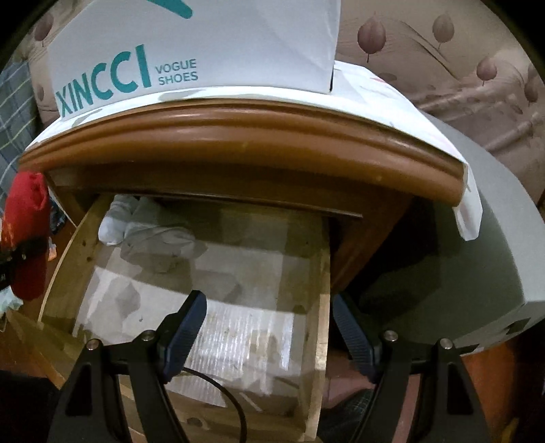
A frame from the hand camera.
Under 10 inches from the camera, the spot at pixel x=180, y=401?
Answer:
yes
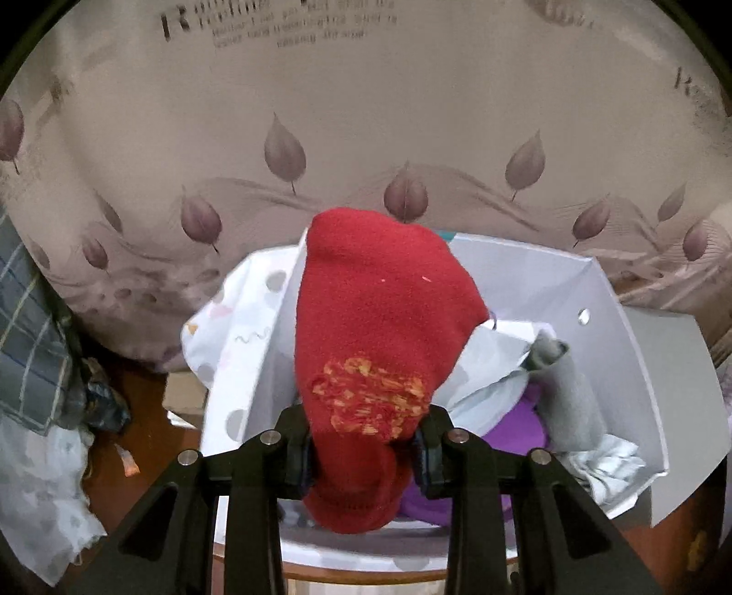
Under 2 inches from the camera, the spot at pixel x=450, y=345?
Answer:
no
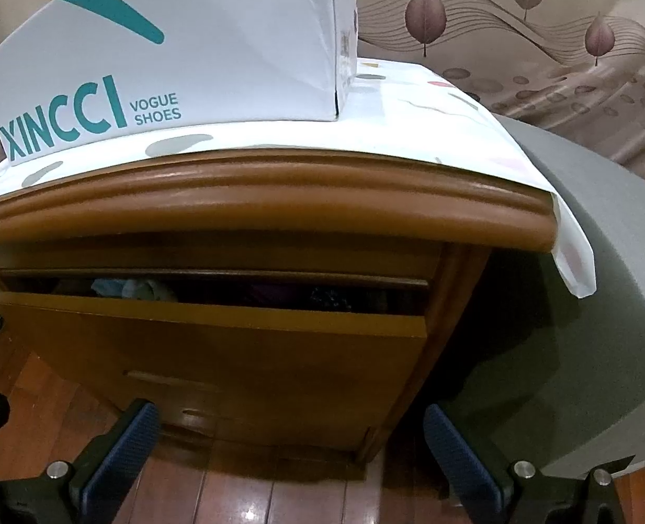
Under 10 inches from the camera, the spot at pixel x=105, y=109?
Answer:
yes
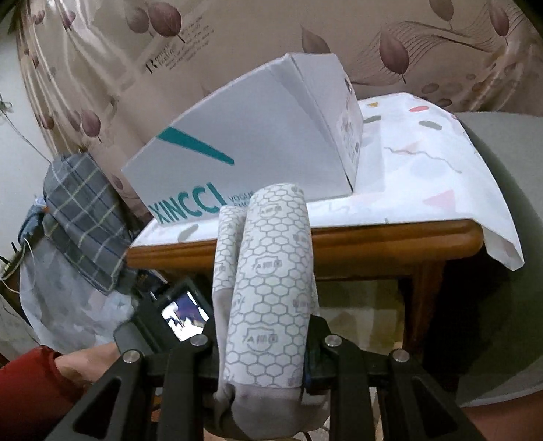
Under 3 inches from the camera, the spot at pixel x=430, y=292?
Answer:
no
